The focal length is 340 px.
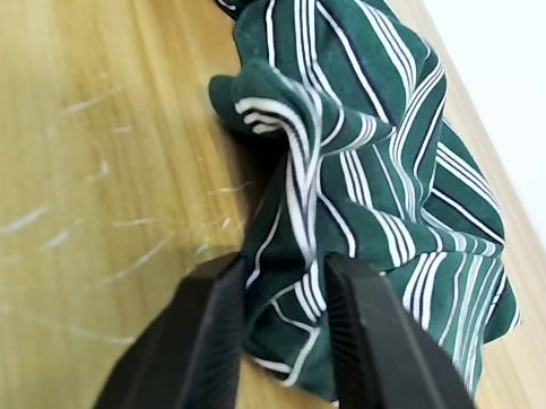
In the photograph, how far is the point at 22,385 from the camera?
6.9 cm

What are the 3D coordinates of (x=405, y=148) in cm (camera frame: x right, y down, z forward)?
(7.1, -2.9, 19.3)

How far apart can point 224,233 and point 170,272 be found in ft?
0.081

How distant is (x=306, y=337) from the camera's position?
3.99 inches

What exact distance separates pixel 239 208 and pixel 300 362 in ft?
0.183

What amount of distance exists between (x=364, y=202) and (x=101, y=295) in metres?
0.108

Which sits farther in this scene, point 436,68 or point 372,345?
point 436,68

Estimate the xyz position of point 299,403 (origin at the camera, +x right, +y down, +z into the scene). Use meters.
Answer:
(0.009, 0.068, 0.113)

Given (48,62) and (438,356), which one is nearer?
(438,356)

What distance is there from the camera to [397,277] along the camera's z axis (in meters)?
0.146

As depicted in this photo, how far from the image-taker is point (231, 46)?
6.52 inches

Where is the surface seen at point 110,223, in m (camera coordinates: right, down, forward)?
(-0.046, 0.005, 0.095)

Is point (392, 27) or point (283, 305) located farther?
point (392, 27)

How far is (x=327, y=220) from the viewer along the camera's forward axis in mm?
136

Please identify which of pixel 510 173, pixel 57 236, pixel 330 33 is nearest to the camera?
pixel 57 236

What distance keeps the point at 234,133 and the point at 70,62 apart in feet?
0.193

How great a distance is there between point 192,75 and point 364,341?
0.402 feet

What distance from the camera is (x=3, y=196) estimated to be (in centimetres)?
8.2

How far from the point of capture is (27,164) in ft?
0.289

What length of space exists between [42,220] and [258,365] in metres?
0.077

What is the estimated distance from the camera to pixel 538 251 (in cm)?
50.2

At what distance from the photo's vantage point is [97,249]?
90 millimetres

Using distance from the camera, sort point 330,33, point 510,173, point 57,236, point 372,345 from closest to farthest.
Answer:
point 372,345 → point 57,236 → point 330,33 → point 510,173
